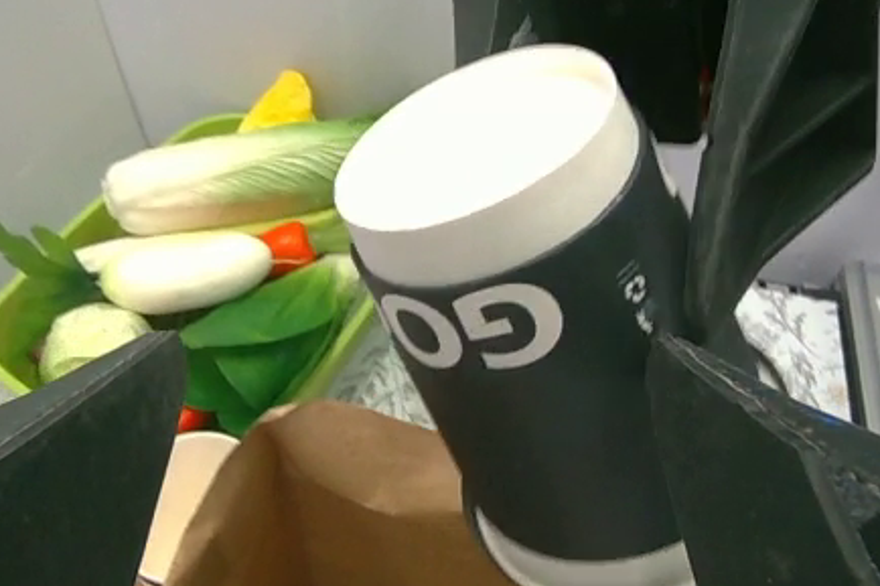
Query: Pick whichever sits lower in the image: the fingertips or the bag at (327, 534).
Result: The bag at (327, 534).
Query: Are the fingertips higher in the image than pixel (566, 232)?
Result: No.
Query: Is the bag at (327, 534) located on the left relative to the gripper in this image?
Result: Yes.
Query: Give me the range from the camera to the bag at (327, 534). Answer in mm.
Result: 379
